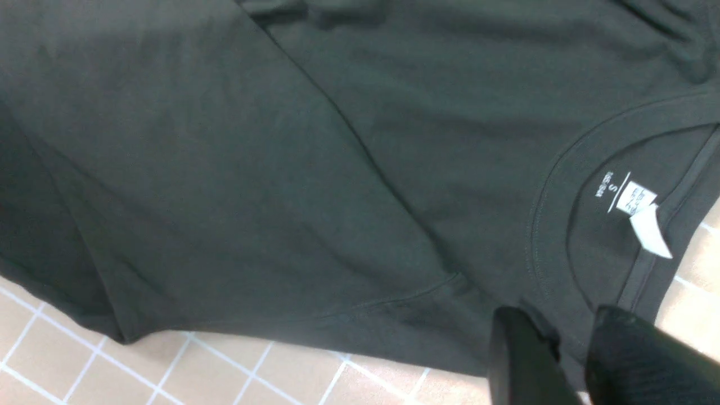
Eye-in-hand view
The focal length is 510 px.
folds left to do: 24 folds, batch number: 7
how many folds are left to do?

there are 24 folds left to do.

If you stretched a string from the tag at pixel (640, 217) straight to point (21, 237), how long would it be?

~16.4 in

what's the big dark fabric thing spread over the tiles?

it's a dark shirt.

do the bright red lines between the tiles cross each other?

the lines are white, not red

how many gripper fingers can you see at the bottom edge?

there are two gripper fingers.

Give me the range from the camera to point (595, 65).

14.1 in or so.

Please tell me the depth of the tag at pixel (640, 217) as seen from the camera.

The camera is 13.4 in from the tag at pixel (640, 217).

